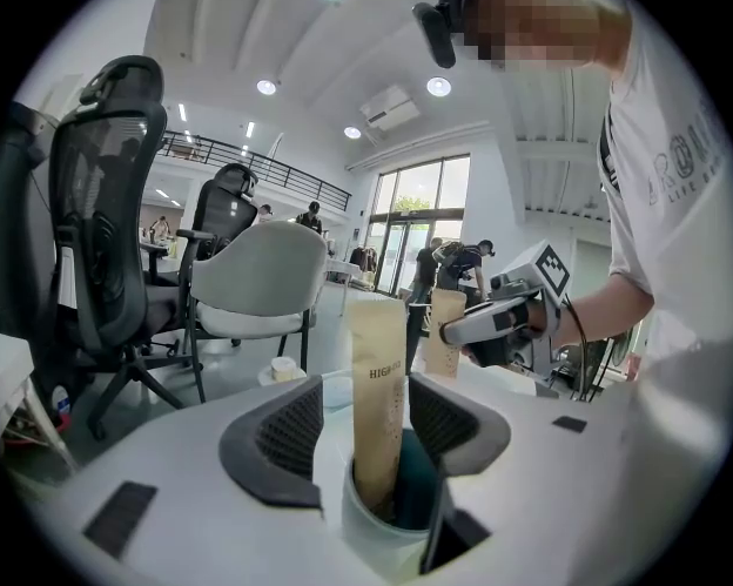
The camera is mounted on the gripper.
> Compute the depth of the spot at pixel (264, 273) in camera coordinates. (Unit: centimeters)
It's 43.2 centimeters away.
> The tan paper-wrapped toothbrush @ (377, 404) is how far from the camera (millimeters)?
That's 93 millimeters.
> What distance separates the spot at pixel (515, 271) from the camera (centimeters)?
About 20.9 centimeters.
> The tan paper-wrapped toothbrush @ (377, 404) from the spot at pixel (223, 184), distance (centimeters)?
approx 109.6 centimeters
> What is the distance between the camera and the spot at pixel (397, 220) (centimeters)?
The depth is 509.6 centimeters.
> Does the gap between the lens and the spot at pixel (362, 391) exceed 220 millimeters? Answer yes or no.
no
